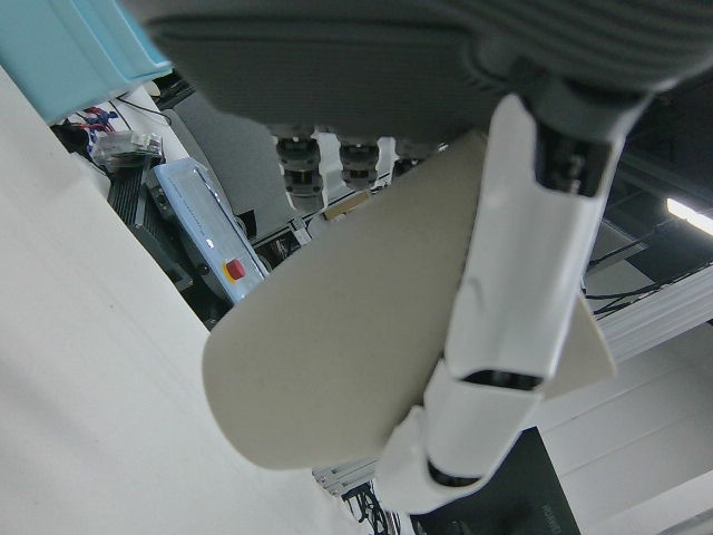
Euclidean the spot at (438,200)–the spot at (113,133) (centimeters) ... 79
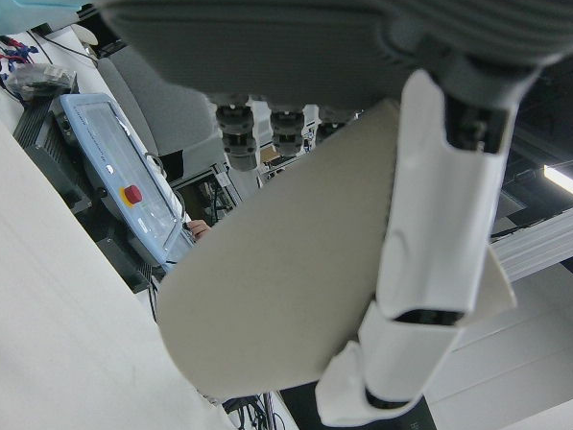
Euclidean the spot at (298,422)–the spot at (255,24) (centimeters) ... 117
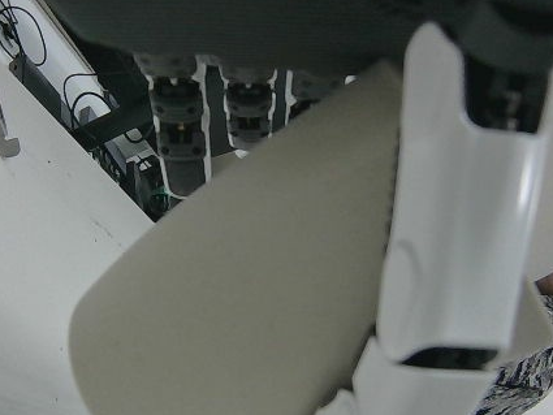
Euclidean the spot at (130,334)–the spot at (353,34) (centimeters) ... 8
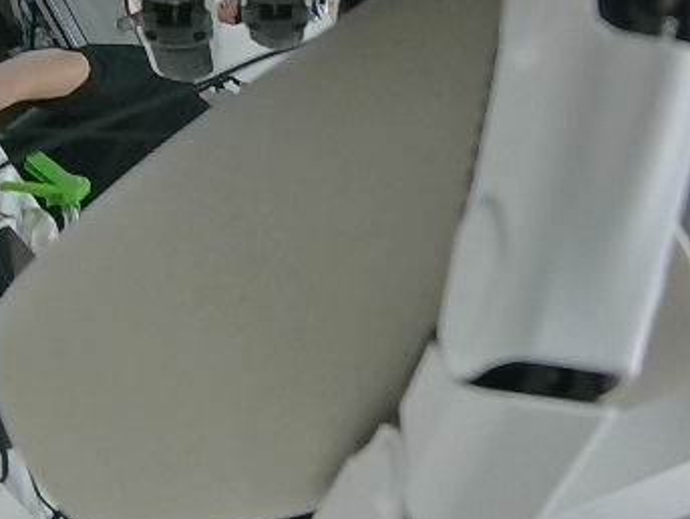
Euclidean the spot at (578,435)–the spot at (664,252) (centimeters) ... 2
